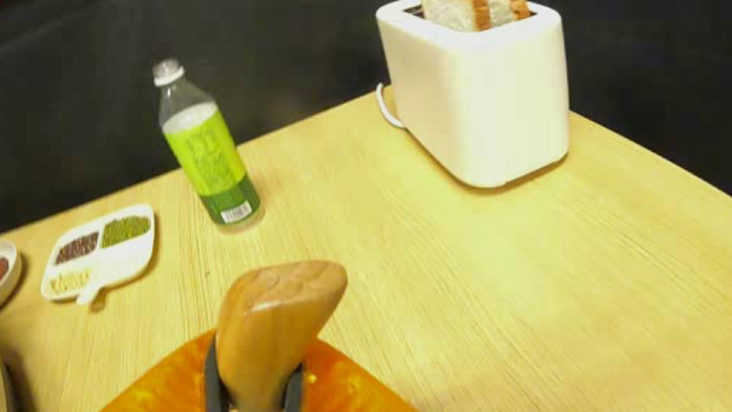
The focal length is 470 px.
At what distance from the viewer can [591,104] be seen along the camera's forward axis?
765mm

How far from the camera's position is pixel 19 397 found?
30.7cm

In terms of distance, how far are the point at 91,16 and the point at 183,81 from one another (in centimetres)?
27.3

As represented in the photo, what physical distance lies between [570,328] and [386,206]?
9.15 inches

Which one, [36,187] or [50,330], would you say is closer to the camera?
[50,330]

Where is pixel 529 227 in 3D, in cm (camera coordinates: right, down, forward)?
(14.2, 2.5, 37.6)

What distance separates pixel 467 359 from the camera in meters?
0.291

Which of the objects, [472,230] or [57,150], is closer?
[472,230]

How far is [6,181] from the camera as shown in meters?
0.578

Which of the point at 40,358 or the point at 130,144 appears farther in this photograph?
the point at 130,144

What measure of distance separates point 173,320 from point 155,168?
1.243ft

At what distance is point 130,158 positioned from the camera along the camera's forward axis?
63.8 centimetres

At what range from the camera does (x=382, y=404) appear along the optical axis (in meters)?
0.107

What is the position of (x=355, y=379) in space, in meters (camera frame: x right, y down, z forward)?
(0.000, 0.055, 0.119)

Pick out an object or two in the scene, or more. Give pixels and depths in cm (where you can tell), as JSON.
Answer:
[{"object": "white divided dish", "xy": [98, 254], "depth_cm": 47.3}, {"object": "wooden spoon", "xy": [272, 330], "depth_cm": 10.8}, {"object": "light wooden table", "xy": [614, 294], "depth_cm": 29.4}, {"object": "cream-white toaster", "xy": [479, 87], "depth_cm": 35.0}, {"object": "clear bottle", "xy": [207, 144]}]

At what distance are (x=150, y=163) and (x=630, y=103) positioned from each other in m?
0.825

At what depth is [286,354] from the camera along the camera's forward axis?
11.2 cm

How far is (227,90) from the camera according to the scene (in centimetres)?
63.3
